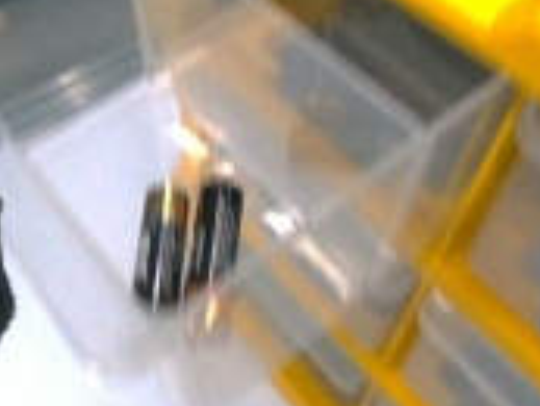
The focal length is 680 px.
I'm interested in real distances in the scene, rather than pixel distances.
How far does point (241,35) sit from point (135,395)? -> 28.3 cm
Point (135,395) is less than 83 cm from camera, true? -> Yep
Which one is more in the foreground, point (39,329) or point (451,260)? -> Point (451,260)
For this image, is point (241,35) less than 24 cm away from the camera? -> Yep
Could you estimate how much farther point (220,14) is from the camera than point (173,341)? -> 6.0 cm
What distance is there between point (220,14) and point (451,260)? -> 9.9 cm
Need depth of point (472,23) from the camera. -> 14.2 cm
